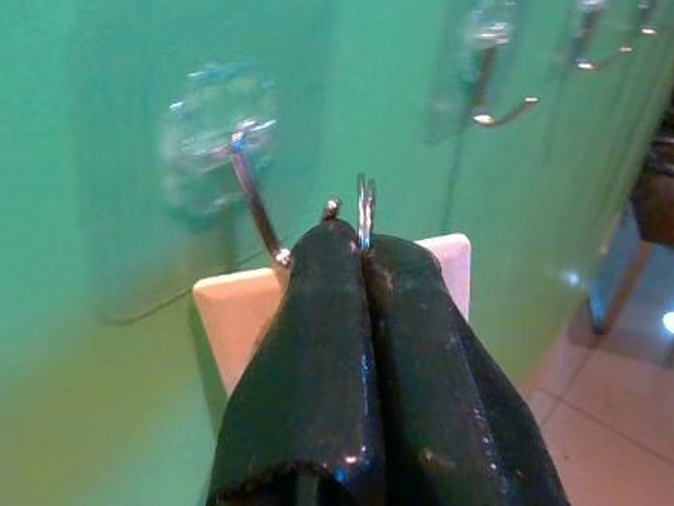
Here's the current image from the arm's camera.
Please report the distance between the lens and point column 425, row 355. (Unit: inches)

The camera is 2.7 in from point column 425, row 355.

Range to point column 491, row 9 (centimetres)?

Somewhere near 17.8 cm.

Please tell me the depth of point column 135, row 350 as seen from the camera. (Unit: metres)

The camera is 0.117 m from point column 135, row 350.

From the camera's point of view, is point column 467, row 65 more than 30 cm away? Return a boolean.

false

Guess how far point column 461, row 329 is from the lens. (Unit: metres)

I'd say 0.073 m.

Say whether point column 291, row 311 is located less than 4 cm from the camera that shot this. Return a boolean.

false

